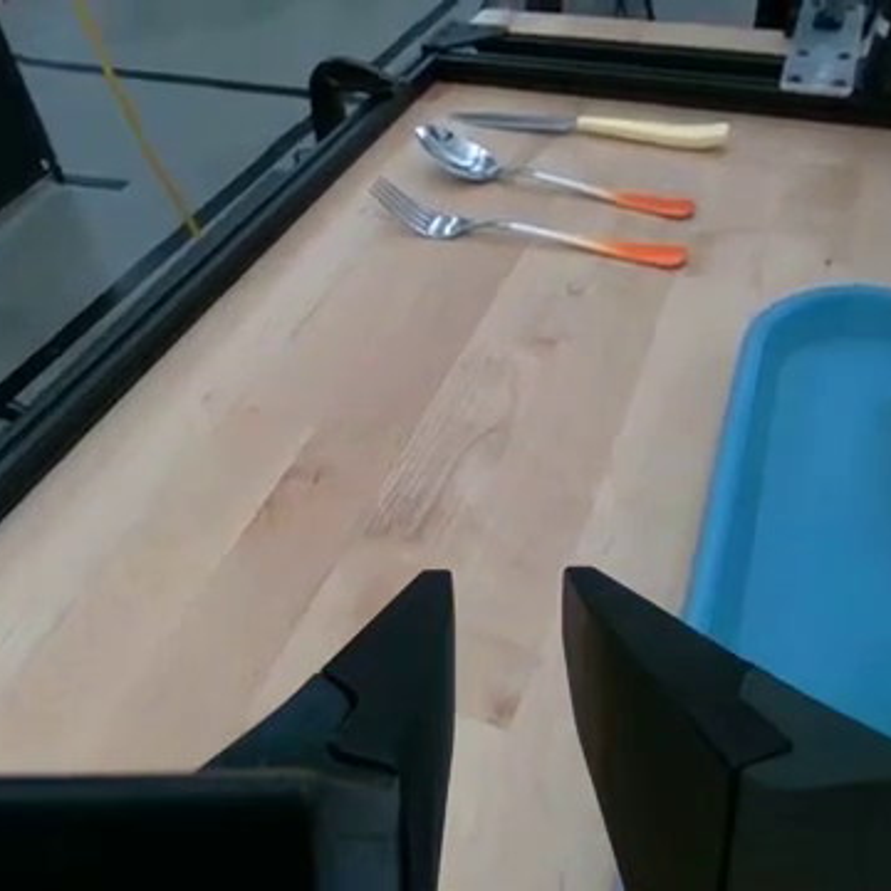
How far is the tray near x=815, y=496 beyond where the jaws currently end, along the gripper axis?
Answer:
about 0.230 meters
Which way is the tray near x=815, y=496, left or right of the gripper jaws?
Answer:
right
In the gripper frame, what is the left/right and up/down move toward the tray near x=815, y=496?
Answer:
0.162 meters right; 0.083 meters down
